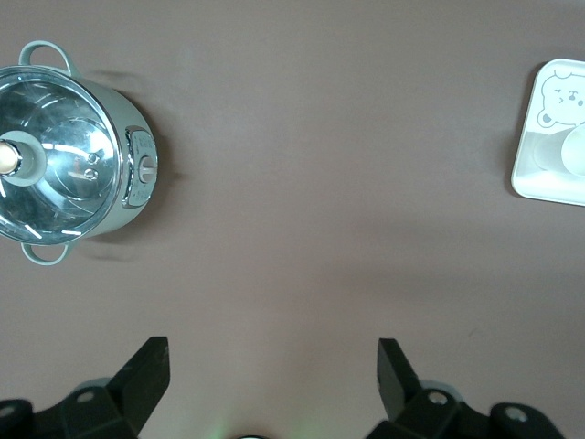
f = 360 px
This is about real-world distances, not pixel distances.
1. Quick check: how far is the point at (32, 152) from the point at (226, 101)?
28.4 cm
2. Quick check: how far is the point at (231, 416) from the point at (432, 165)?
59.6 cm
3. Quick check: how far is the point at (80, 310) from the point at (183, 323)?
19.4 cm
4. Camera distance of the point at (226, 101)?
58.8 cm
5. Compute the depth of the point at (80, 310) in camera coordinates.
65.5 cm
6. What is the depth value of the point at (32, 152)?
44.2 cm
